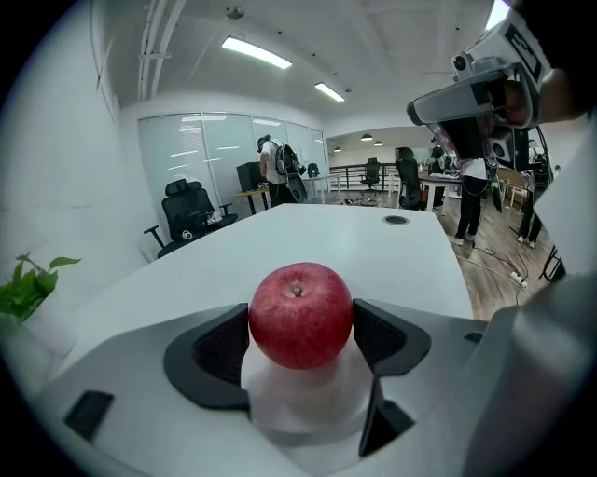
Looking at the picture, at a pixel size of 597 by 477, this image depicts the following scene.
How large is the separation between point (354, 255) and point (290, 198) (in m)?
1.898

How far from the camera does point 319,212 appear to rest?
1.514 ft

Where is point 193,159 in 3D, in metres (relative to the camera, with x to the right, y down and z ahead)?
(-1.813, -1.311, 1.861)

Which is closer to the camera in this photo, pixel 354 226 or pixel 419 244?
pixel 419 244

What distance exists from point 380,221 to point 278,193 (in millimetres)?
1792

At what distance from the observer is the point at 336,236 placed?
0.956 ft

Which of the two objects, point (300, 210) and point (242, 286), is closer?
point (242, 286)

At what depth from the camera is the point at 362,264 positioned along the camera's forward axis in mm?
197

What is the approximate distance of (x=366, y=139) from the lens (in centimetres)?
454.7

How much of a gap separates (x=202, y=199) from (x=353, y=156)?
5.596 m

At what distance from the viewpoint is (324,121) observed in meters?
4.308

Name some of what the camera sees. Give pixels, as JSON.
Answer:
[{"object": "plate", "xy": [307, 402]}, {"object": "apple", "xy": [299, 315]}]

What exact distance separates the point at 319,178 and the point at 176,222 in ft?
9.386

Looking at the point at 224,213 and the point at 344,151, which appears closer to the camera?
the point at 224,213

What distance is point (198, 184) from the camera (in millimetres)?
1921

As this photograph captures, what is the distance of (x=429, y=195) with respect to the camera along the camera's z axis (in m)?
1.209

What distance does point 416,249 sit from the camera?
0.200 metres

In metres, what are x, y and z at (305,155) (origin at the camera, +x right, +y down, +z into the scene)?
(0.148, -2.559, 4.015)
